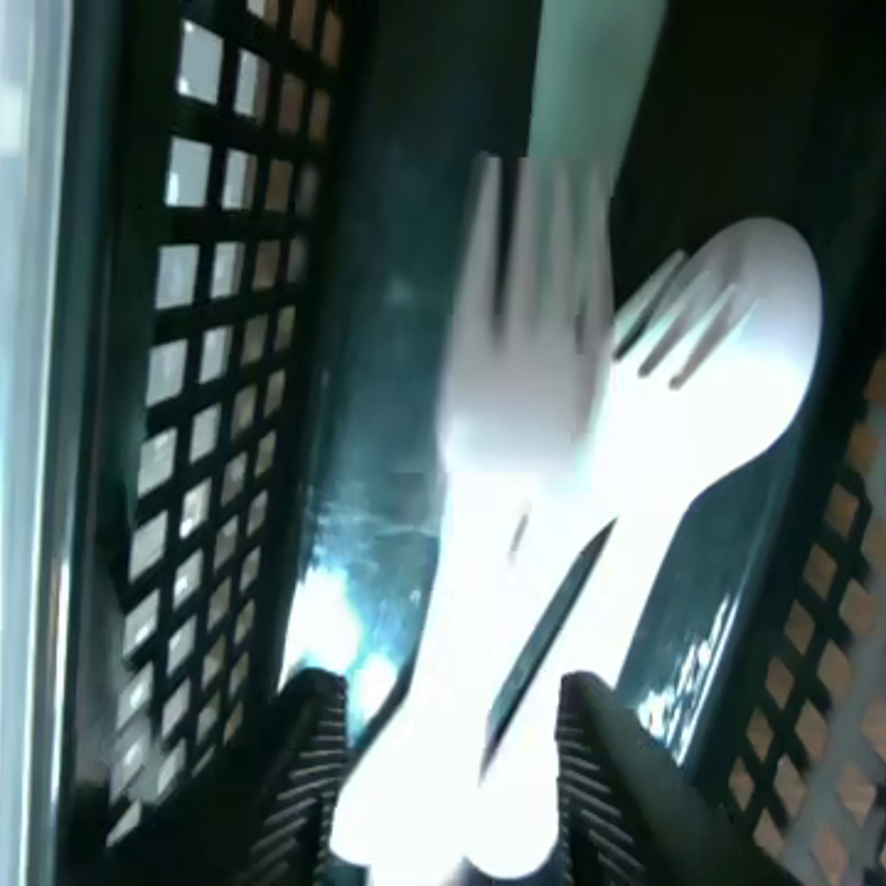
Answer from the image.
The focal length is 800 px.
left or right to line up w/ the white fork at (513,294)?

Should be right.

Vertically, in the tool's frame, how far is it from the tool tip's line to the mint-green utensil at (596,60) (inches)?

You need 2.9 inches up.

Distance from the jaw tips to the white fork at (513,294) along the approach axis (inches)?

That'd be 2.9 inches.

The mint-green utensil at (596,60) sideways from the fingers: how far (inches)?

It's 1.0 inches to the right.

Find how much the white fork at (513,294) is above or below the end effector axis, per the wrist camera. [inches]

A correction of 1.3 inches up.

